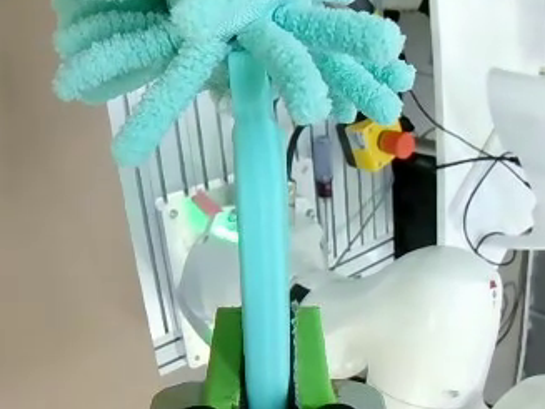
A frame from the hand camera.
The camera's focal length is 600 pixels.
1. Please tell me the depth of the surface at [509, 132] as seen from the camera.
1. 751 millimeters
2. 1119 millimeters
1
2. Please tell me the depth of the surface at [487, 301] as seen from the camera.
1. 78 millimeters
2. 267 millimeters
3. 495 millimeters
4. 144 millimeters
3
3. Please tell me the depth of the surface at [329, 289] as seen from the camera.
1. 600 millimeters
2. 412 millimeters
1
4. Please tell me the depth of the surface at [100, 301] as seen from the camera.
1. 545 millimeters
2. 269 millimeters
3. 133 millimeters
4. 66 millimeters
1
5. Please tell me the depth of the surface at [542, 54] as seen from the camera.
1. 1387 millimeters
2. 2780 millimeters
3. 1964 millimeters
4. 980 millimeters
4
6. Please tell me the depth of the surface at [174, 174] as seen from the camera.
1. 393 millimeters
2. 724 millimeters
2
